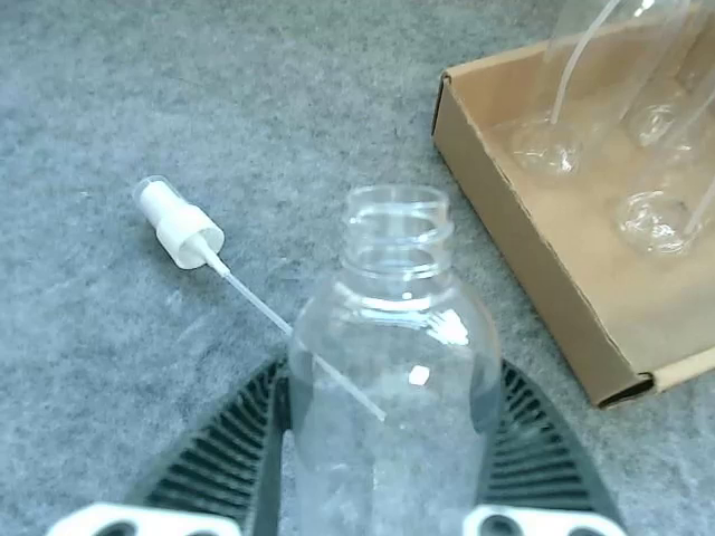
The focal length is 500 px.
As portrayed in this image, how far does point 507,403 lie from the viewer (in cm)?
10.6

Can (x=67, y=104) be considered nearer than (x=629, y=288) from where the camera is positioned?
No

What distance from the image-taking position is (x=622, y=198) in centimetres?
24.4

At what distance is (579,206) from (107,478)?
0.23 metres

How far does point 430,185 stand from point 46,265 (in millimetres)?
177

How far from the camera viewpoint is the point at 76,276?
219 millimetres

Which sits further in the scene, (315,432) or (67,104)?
(67,104)

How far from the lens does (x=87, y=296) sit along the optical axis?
21.4 centimetres

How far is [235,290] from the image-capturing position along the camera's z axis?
218 mm

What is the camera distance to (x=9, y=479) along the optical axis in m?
0.18

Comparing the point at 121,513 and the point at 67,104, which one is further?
the point at 67,104

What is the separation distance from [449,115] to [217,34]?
0.16m

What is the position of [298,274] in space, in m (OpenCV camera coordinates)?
(-0.032, 0.002, 0.222)

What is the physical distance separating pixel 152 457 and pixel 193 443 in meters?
0.11

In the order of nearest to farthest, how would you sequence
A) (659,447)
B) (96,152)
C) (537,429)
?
(537,429), (659,447), (96,152)

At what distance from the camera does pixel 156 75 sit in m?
0.28

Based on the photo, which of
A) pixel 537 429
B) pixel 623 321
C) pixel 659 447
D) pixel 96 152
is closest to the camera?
pixel 537 429

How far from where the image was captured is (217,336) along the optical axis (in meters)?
0.21

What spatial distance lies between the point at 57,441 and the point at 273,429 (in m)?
0.13

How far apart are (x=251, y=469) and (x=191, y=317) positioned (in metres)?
0.13

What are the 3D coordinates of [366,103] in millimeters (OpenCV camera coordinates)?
(-2, -89, 272)

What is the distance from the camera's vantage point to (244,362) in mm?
203

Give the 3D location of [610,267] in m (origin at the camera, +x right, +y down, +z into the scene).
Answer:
(0.107, 0.000, 0.227)
